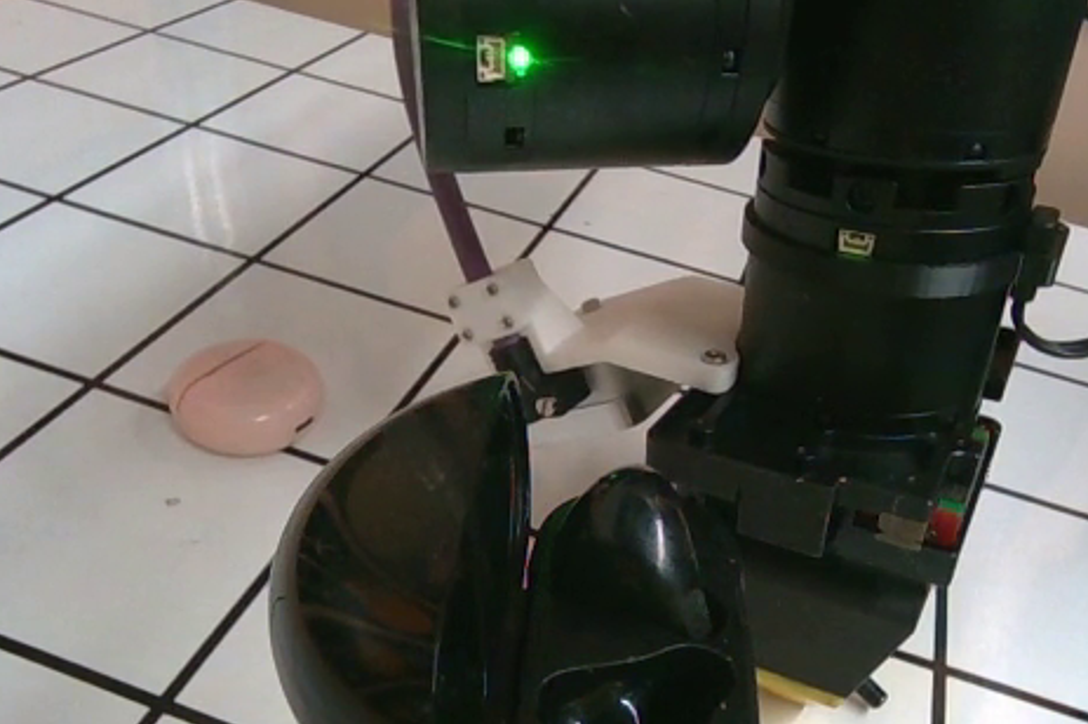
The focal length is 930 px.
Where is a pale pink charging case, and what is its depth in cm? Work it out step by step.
Location: (240, 400)
Edge pixels: (168, 397), (323, 397)
Size in pixels = 323 - 168 = 155 px
Physical size ≈ 4.9 cm
Depth = focal length × physical size / size in pixels = 930 × 4.9 / 155 = 29.4 cm
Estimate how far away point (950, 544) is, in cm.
19.0
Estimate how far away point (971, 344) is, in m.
0.191
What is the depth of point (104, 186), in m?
0.425
